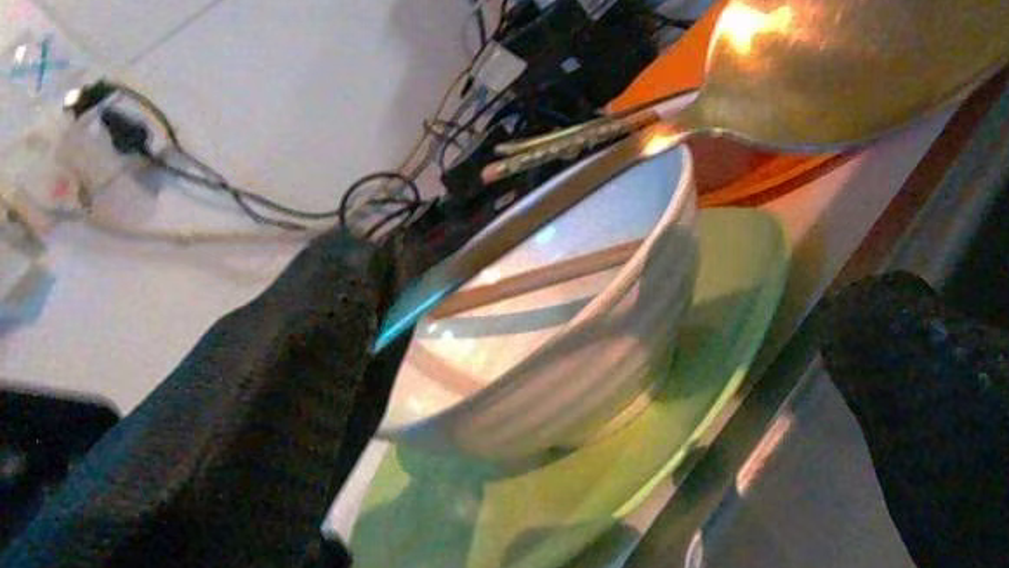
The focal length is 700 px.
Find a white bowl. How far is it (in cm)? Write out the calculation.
Pixel: (518, 379)
Edge pixels: (419, 445), (695, 243)
Apparent size = sqrt((695 - 419)**2 + (445 - 243)**2) = 342 px
Actual size ~ 11.1 cm
Distance from the camera = focal length * actual size / apparent size = 700 * 11.1 / 342 = 22.7 cm
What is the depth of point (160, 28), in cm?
71.3
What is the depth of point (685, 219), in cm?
22.0
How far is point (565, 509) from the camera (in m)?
0.227
